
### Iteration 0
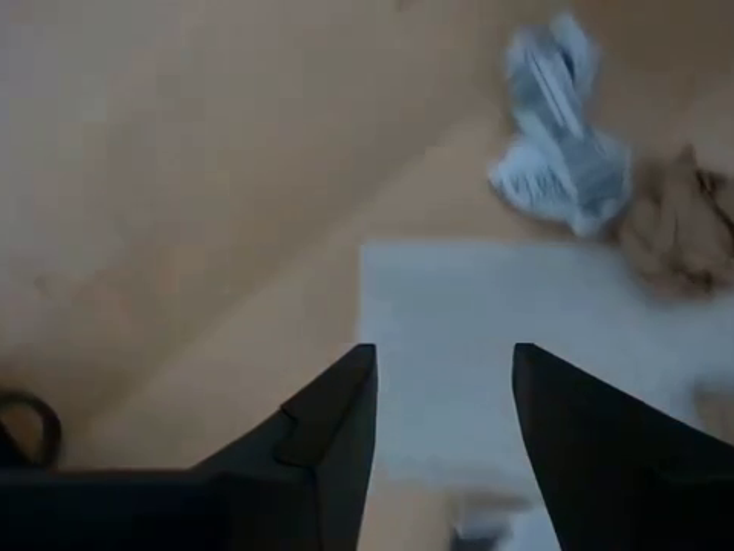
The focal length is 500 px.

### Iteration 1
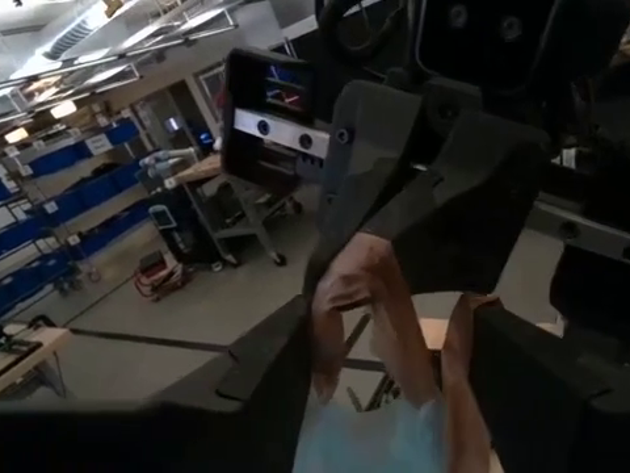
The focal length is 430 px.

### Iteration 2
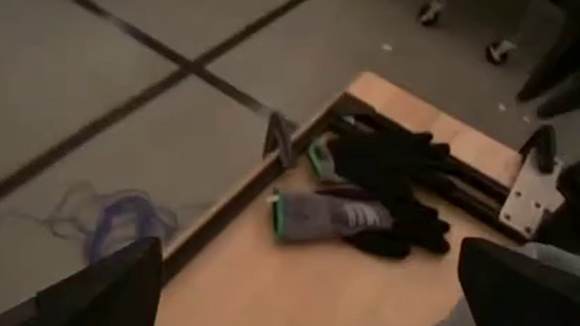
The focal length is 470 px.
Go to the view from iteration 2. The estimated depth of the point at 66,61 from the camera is eighty-three inches.
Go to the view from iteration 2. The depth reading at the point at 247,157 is seventy-five inches.
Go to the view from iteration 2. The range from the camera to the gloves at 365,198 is twenty-six inches.
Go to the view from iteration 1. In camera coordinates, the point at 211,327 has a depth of one hundred thirty-one inches.
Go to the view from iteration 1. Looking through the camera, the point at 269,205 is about one hundred sixty-three inches away.
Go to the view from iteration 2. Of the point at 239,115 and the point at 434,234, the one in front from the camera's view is the point at 434,234.
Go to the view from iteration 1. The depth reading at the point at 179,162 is one hundred sixty inches.
